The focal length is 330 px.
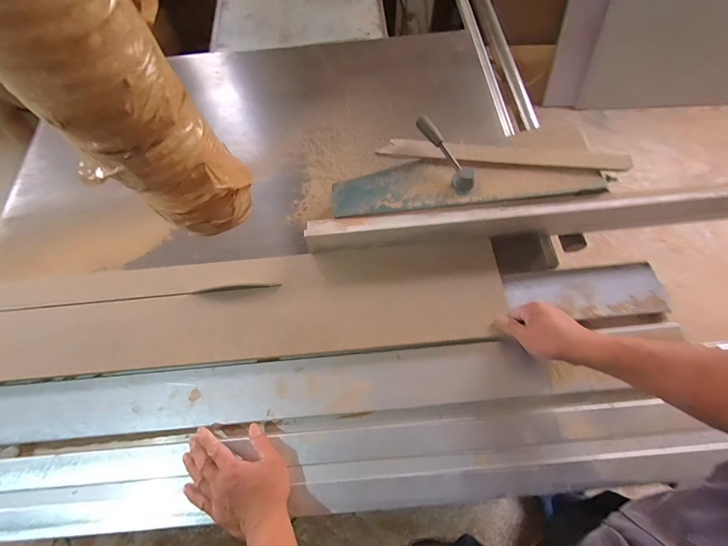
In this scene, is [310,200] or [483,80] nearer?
[310,200]

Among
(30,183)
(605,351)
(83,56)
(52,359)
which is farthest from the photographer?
(30,183)

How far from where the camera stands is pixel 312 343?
0.533 meters

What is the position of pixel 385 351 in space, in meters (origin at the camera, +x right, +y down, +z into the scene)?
(0.034, 0.125, 0.530)

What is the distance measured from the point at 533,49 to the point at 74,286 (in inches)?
83.84

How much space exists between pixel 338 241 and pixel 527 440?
0.414 metres

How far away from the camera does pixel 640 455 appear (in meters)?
0.463

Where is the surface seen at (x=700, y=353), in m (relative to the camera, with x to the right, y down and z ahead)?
(0.376, 0.089, 0.373)

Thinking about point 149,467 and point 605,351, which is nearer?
point 605,351

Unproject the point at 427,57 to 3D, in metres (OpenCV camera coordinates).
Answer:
(0.152, -0.517, 0.803)

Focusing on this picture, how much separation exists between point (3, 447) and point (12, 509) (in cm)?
9.2

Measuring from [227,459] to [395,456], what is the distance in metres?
0.231

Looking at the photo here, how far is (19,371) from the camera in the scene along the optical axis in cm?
52.2

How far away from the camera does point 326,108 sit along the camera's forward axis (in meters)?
0.738

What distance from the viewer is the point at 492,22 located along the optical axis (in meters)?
0.860

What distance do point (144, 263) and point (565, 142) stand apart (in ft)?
2.595

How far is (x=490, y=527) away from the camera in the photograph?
109.7cm

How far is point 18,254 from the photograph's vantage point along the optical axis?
2.034 ft

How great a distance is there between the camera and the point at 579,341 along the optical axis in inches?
17.17

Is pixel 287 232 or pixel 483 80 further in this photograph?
pixel 483 80

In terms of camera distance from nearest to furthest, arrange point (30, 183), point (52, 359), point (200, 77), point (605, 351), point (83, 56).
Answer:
point (83, 56) → point (605, 351) → point (52, 359) → point (30, 183) → point (200, 77)

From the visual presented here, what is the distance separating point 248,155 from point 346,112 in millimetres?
231

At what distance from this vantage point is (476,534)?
3.570 ft
